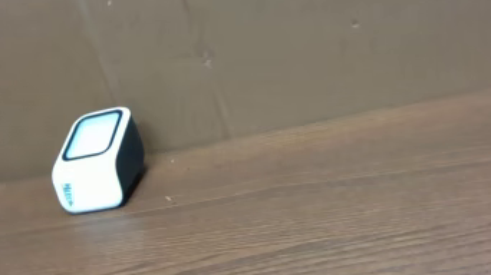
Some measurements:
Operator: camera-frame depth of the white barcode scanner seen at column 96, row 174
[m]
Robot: Maybe 0.555m.
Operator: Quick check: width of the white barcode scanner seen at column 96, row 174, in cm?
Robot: About 11.8cm across.
